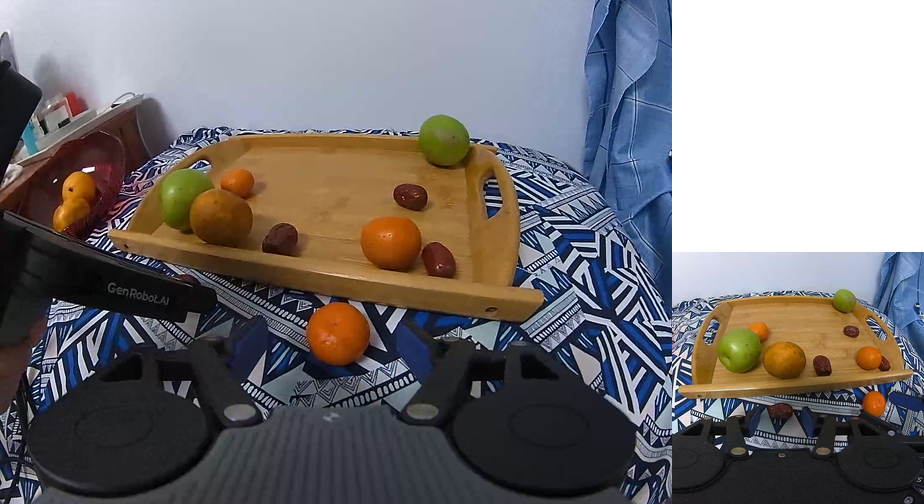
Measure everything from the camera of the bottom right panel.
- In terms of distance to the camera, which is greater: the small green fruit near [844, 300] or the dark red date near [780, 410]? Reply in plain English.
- Of the small green fruit near [844, 300] and the dark red date near [780, 410], the more remote from the camera is the small green fruit.
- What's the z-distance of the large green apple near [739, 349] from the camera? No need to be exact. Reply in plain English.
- The depth of the large green apple near [739, 349] is 158 mm.
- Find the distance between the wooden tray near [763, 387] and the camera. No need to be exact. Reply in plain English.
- The depth of the wooden tray near [763, 387] is 162 mm.
